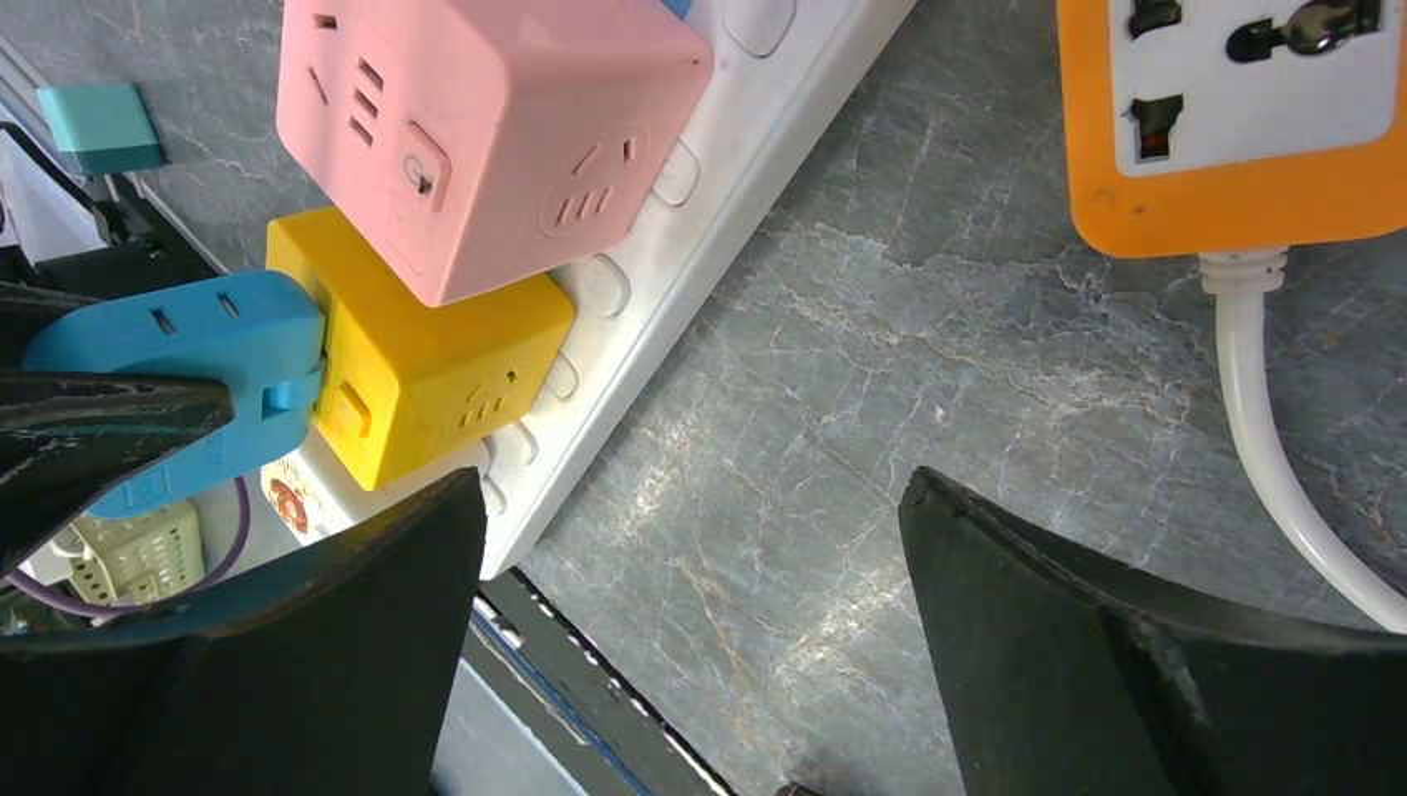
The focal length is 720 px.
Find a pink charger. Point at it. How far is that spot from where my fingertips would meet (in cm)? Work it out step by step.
Where the fingertips would meet: pixel (692, 481), depth ≈ 15.0 cm
Pink charger: pixel (485, 115), depth ≈ 11.9 cm
Forward = object depth − fingertip depth = 11.9 − 15.0 = -3.1 cm
Right of the fingertips ≈ -3.4 cm
Down from the fingertips ≈ -6.4 cm
Total distance = √(forward² + right² + down²) = √((-3.1)² + (-3.4)² + (-6.4)²) = 7.9 cm
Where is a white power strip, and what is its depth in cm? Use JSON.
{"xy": [793, 48], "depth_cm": 14.5}
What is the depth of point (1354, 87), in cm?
10.0
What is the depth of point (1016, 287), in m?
0.168
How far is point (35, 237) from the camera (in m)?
0.625
